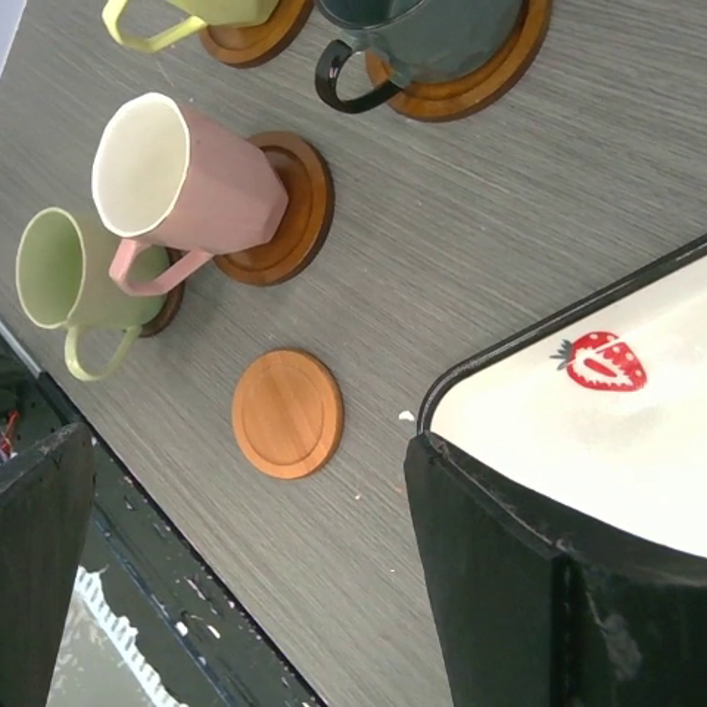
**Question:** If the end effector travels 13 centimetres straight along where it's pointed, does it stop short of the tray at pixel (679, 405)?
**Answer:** No.

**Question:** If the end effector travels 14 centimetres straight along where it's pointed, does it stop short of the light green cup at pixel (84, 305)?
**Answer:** Yes.

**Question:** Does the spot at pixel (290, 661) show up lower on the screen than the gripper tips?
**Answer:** Yes.

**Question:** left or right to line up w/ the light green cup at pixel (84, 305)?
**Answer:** Left.

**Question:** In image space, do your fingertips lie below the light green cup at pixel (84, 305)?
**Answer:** Yes.

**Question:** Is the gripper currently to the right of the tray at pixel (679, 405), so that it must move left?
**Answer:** No.

